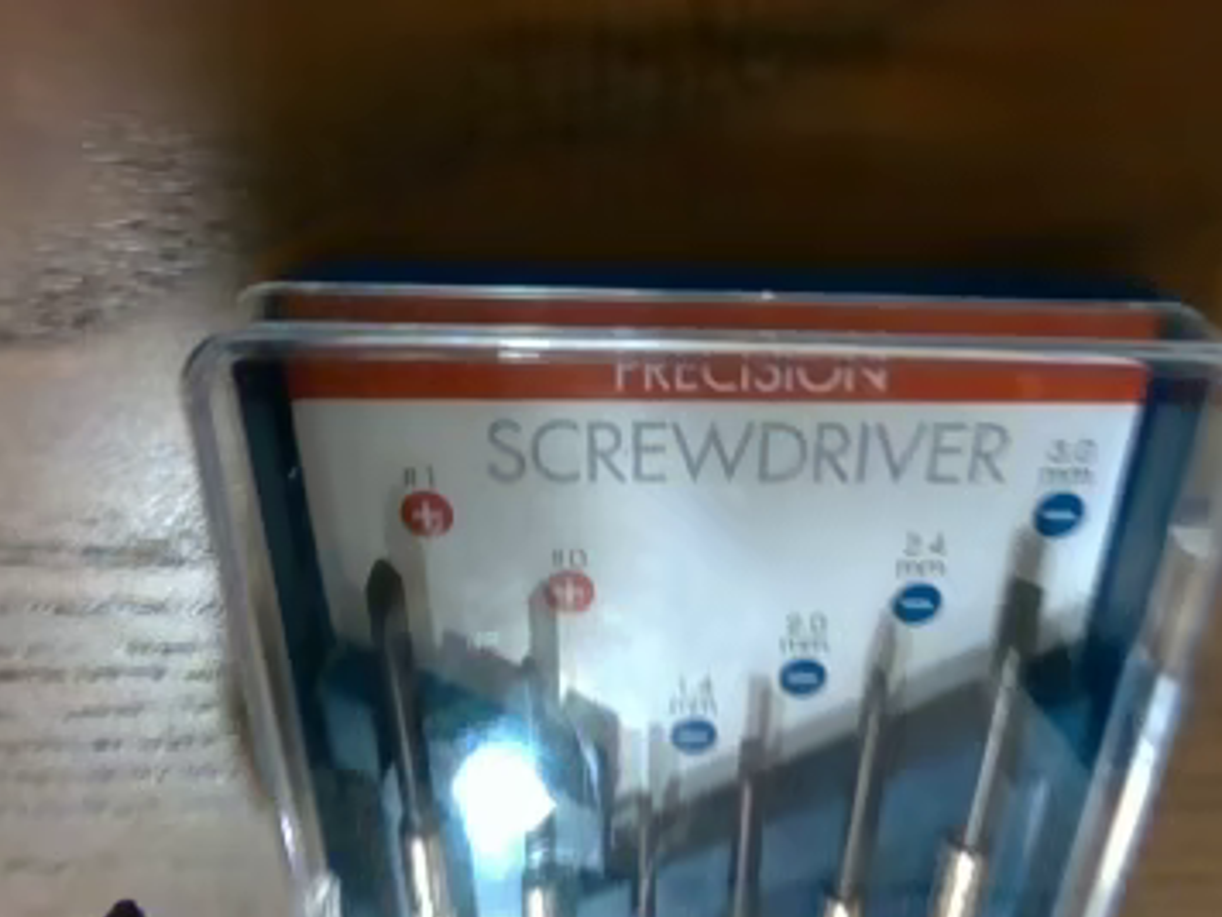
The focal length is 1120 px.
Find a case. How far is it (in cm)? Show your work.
Location: (722, 571)
Edge pixels: (258, 753), (1161, 770)
Size in pixels = sqrt((1161 - 258)**2 + (770 - 753)**2) = 903 px
Real size ~ 7.8 cm
Depth = focal length * real size / size in pixels = 1120 * 7.8 / 903 = 9.7 cm
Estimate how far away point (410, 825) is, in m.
0.100
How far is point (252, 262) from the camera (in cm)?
8.2
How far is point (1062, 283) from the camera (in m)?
0.084
